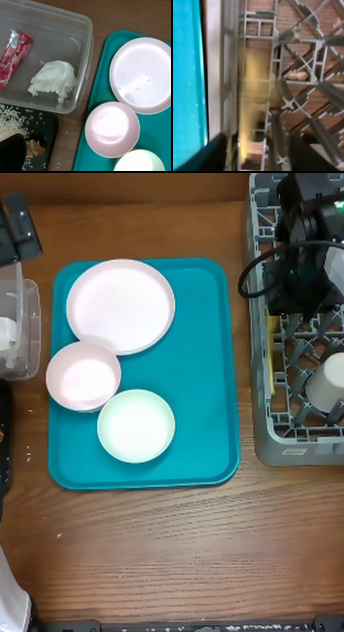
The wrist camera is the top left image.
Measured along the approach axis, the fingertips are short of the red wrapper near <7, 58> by 11.5 inches.
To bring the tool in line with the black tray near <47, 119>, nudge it left.
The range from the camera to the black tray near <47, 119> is 15.7 inches.
